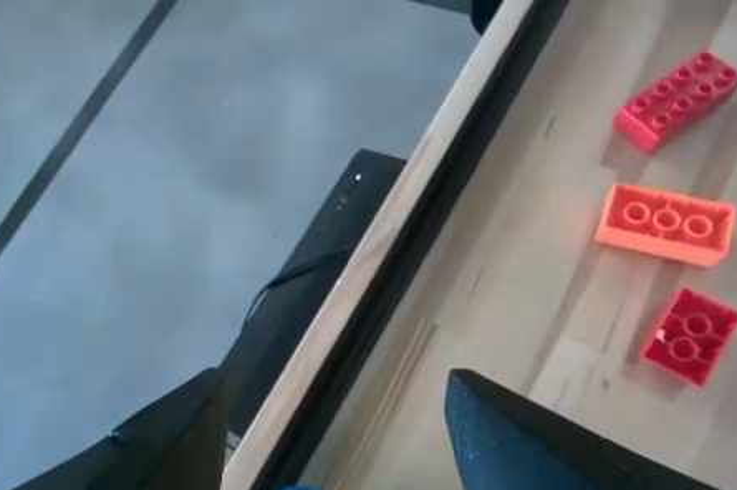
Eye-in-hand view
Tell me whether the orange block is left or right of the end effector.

right

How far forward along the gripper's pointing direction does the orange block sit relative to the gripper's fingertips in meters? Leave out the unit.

0.208

